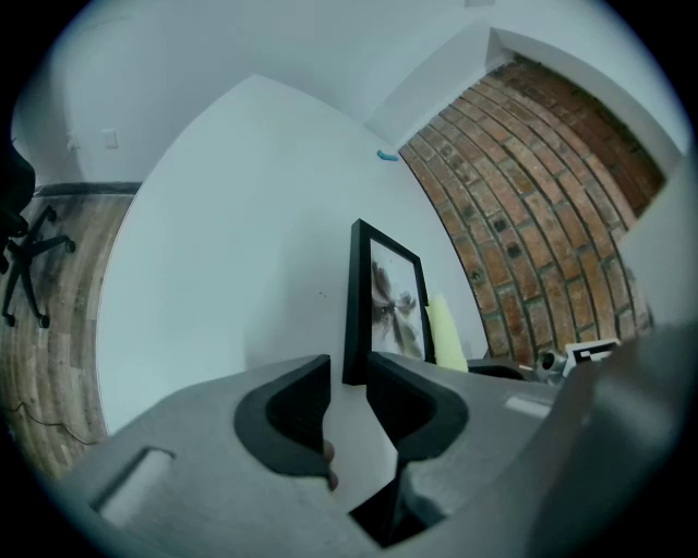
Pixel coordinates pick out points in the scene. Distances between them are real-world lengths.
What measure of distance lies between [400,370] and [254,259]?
0.362ft

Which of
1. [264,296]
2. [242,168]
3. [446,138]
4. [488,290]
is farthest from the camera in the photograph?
[446,138]

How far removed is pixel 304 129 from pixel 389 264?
0.261 m

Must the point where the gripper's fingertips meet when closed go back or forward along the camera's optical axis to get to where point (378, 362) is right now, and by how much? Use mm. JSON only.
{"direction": "back", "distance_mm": 19}

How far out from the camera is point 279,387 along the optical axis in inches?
2.49

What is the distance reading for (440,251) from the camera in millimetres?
335

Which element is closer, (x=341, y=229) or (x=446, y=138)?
(x=341, y=229)

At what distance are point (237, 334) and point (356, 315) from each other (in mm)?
80

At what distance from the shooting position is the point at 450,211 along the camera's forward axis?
444 mm

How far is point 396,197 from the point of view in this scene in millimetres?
299

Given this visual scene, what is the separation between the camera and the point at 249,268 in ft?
0.318

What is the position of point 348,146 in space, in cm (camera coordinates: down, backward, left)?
(-26.2, -28.0, -0.1)

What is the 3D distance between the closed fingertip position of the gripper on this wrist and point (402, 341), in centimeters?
5.5

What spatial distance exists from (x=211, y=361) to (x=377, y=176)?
0.358m

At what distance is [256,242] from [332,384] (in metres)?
0.111

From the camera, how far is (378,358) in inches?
3.76

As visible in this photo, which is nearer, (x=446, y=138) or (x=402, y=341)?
(x=402, y=341)

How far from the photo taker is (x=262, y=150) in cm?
14.0

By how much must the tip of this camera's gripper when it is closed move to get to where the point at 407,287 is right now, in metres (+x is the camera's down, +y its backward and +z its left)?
(-0.042, -0.069, -0.059)

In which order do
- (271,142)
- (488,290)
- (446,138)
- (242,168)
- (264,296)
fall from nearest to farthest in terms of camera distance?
(264,296) < (242,168) < (271,142) < (488,290) < (446,138)

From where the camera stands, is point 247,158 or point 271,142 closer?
point 247,158

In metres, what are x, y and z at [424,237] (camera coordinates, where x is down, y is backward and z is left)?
(-0.080, -0.304, -0.152)

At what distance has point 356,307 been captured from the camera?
0.124 meters

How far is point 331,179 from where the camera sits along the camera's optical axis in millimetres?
189

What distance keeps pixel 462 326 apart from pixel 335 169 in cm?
34.7

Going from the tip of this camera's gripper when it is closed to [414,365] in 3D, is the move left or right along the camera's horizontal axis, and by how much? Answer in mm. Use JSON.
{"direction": "right", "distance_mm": 28}

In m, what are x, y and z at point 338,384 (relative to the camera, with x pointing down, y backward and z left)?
(0.074, -0.103, 0.006)
